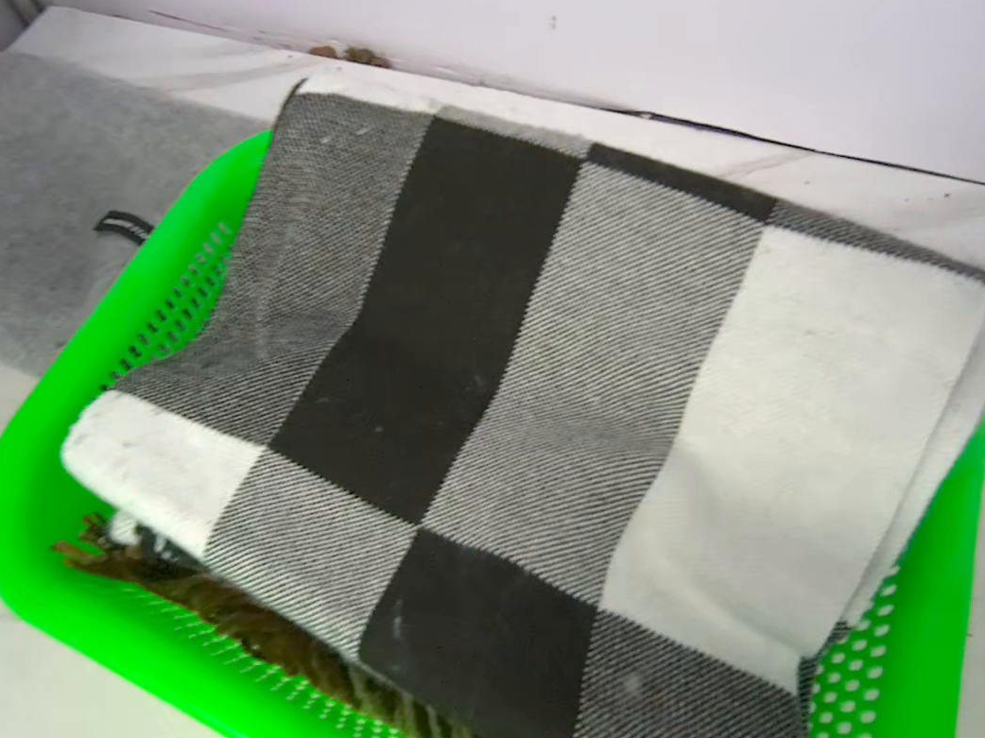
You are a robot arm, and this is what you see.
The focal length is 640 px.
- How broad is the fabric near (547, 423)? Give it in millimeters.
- 298 mm
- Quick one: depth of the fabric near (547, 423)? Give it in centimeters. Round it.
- 27 cm
